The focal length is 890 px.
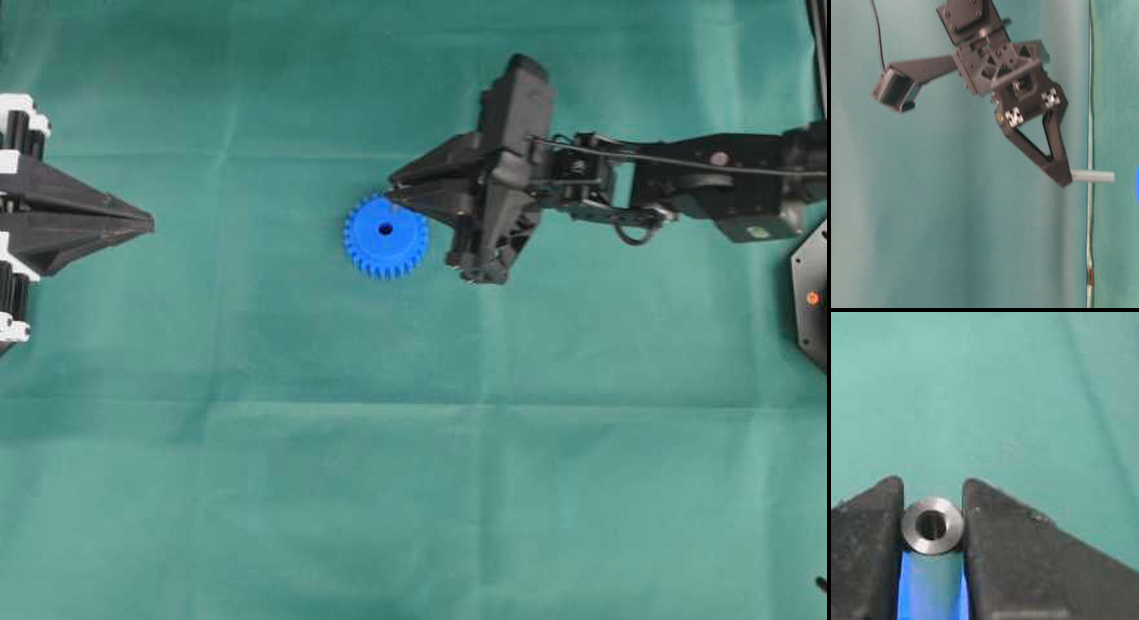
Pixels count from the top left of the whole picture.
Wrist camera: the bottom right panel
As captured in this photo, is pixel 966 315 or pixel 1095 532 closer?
pixel 1095 532

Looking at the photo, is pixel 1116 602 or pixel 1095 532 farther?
pixel 1095 532

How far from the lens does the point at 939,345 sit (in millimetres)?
343

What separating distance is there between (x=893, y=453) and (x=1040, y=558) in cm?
20.8

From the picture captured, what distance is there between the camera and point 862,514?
12.9cm

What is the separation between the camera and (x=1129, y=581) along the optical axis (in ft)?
0.349

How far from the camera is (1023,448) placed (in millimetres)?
318

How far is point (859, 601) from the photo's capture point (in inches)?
3.97

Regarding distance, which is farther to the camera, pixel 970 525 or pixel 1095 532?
pixel 1095 532

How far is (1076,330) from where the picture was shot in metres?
0.346

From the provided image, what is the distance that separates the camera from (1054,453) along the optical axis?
316 mm

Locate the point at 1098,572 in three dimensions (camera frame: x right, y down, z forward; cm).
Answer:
(1.4, 1.3, 10.9)

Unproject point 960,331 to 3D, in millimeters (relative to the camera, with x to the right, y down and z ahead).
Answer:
(-9, -52, 347)

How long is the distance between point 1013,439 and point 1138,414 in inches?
1.81

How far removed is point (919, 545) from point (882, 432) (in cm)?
17.4

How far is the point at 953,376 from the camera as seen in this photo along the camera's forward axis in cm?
33.5

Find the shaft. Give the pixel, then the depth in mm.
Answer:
[936, 545], 152 mm
